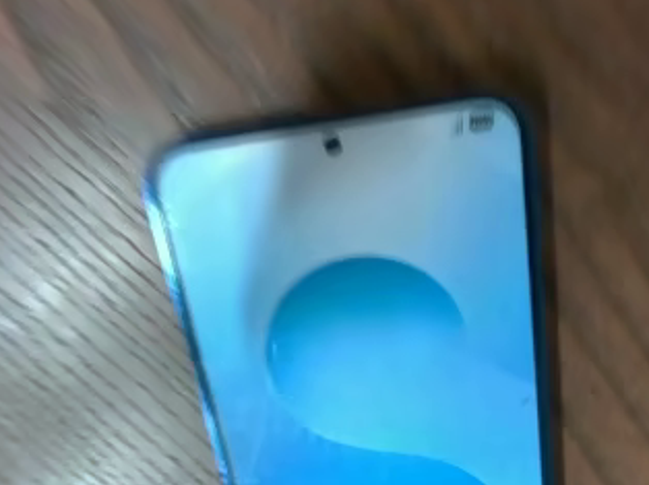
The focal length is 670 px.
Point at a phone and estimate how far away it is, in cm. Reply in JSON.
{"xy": [348, 225], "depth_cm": 13.4}
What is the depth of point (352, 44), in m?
0.128
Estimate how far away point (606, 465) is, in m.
0.166
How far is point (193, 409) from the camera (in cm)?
15.8
